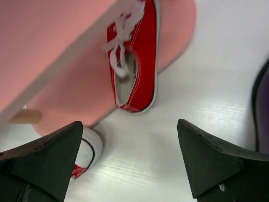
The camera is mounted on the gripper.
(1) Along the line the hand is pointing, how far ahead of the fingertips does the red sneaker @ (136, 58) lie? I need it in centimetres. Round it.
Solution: 10 cm
